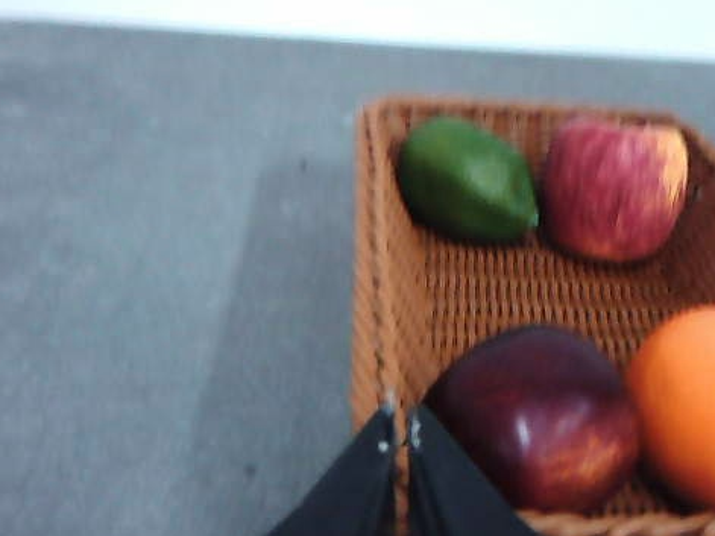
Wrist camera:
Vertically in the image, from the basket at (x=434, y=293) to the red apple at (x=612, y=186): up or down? Up.
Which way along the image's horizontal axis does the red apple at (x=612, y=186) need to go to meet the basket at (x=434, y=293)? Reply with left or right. Left.
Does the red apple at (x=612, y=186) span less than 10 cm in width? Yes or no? Yes.
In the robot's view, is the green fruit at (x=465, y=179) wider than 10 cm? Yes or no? No.
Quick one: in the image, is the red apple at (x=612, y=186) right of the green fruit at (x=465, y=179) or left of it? Right.
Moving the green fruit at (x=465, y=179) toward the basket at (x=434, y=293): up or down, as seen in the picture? Down.
